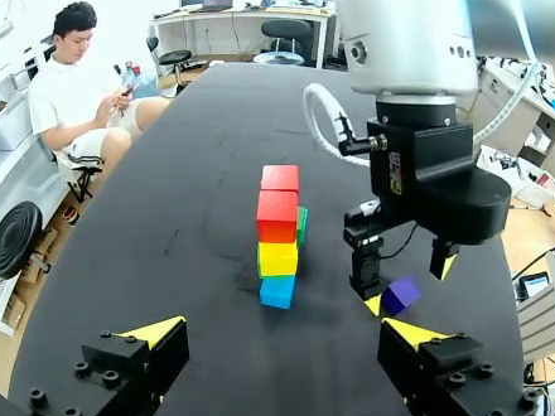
For a vector drawn from the red cube at (276, 213) to the purple cube at (403, 294) in image coordinates, does its horizontal component point left or right? right
If a cursor that belongs on the purple cube at (403, 294) sat on the red cube at (276, 213) instead, which way would it be off, left or right? left
In top-left-origin pixel coordinates, would checking whether the y of the purple cube at (403, 294) exceeds the y of the red cube at (276, 213) return true? yes
